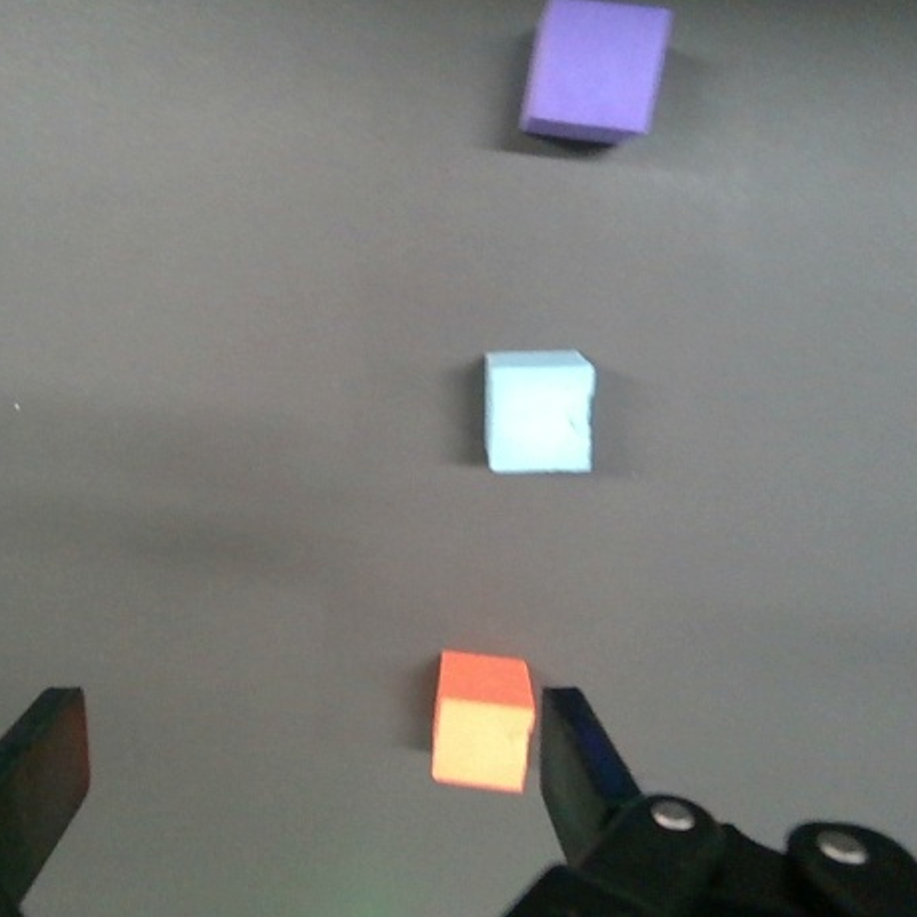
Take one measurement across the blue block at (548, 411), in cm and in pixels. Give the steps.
Physical size ~ 5.7 cm
Edges: (487, 411), (589, 411)
Size in the image = 589 - 487 = 102 px
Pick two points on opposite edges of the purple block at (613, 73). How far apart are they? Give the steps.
Physical size ~ 6.8 cm
Edges: (530, 59), (659, 81)
Size in the image = sqrt((659 - 530)**2 + (81 - 59)**2) = 131 px
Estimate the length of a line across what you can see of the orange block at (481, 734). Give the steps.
Physical size ~ 8.5 cm
Edges: (475, 785), (491, 658)
Size in the image = sqrt((491 - 475)**2 + (785 - 658)**2) = 128 px
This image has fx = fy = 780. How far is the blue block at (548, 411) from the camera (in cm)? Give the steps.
Depth = focal length * physical size / size in the image = 780 * 5.7 / 102 = 43.6 cm
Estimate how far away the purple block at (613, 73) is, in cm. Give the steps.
Depth = focal length * physical size / size in the image = 780 * 6.8 / 131 = 40.5 cm
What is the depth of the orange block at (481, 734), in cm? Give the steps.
Depth = focal length * physical size / size in the image = 780 * 8.5 / 128 = 51.8 cm
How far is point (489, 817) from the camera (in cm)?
59.3
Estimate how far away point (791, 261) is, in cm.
46.8
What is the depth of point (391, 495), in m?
0.536
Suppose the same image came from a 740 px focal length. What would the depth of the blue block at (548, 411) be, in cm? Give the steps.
Depth = focal length * physical size / size in the image = 740 * 5.7 / 102 = 41.4 cm
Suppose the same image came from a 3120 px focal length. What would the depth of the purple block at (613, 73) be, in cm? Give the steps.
Depth = focal length * physical size / size in the image = 3120 * 6.8 / 131 = 162.0 cm
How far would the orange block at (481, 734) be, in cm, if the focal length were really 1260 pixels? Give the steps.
Depth = focal length * physical size / size in the image = 1260 * 8.5 / 128 = 83.7 cm
